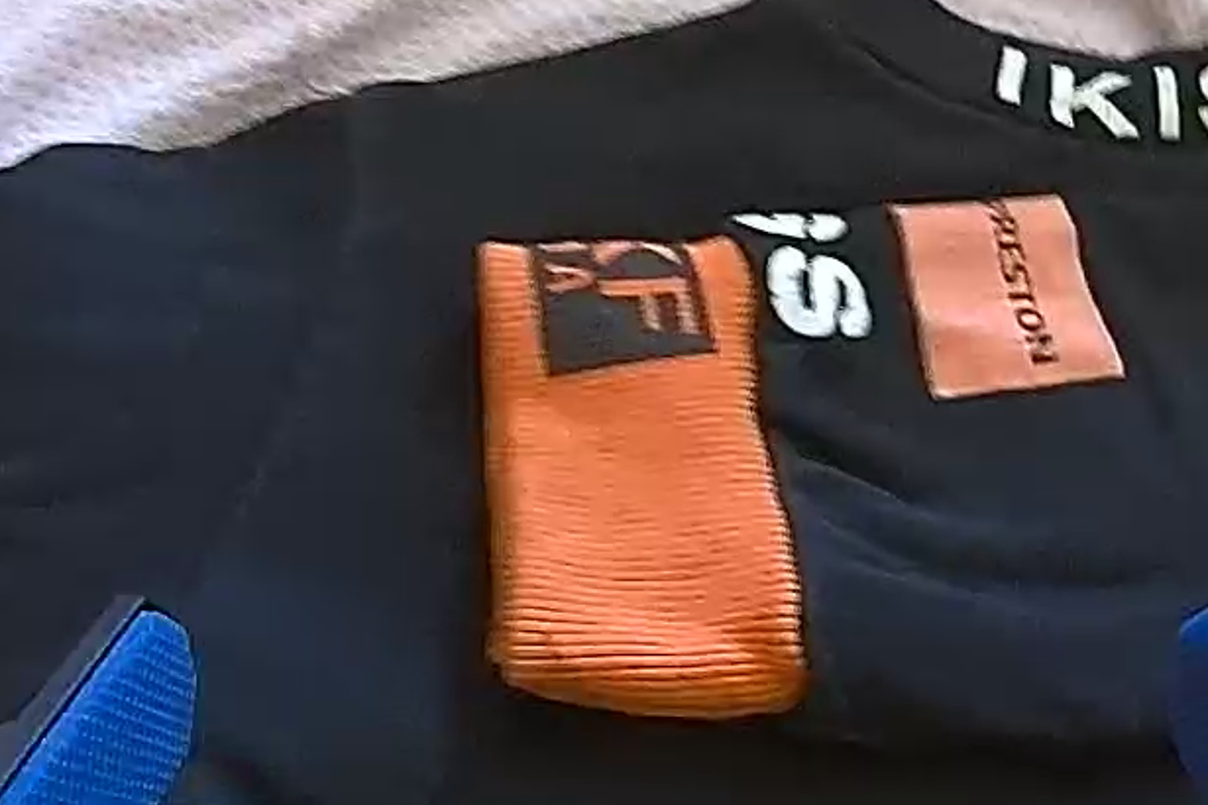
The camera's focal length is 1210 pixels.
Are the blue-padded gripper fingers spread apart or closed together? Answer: Spread apart
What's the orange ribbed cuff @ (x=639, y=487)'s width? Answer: That'd be about 4.9 cm.
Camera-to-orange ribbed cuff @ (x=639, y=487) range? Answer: About 20.1 cm from the camera.
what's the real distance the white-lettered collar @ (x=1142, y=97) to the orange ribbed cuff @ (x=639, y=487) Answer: Roughly 16.3 cm.
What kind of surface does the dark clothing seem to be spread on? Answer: A pale, fuzzy cloth
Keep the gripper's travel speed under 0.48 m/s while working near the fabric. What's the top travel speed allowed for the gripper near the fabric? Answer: The gripper must stay under 0.48 m/s.
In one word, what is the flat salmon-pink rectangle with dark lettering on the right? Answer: Patch
